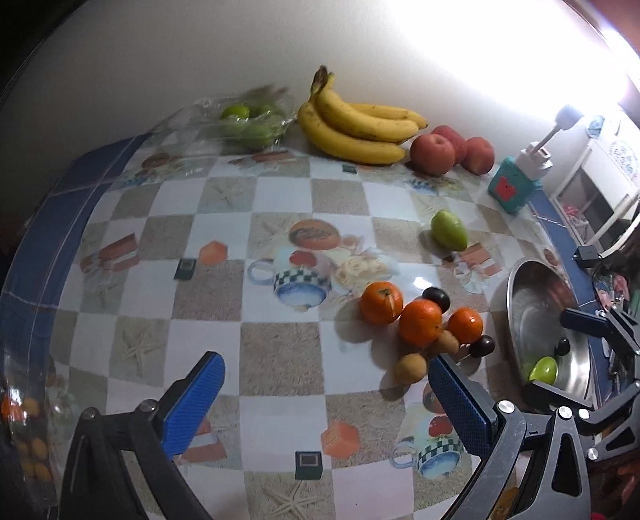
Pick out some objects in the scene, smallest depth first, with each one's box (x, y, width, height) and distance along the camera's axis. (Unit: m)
- brown longan fruit: [394, 353, 33, 32]; 0.178 m
- dark purple grape: [468, 334, 27, 24]; 0.194 m
- dark purple grape: [422, 286, 28, 27]; 0.213 m
- green fruit: [431, 210, 37, 41]; 0.250 m
- clear plastic bag: [150, 89, 145, 68]; 0.291 m
- green fruit: [241, 122, 37, 28]; 0.292 m
- yellow banana bunch: [298, 66, 128, 99]; 0.301 m
- red apple: [410, 133, 45, 43]; 0.315 m
- green fruit: [251, 103, 32, 15]; 0.323 m
- green fruit: [220, 104, 30, 15]; 0.324 m
- red apple: [432, 125, 35, 39]; 0.348 m
- red apple: [462, 137, 33, 39]; 0.364 m

